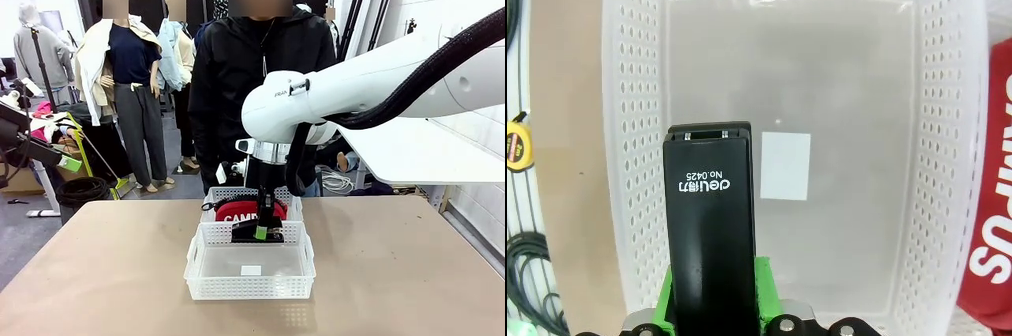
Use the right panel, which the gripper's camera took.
<question>Find the true width of the white label at pixel 785,166. Give it in cm.</question>
<answer>3.5cm</answer>
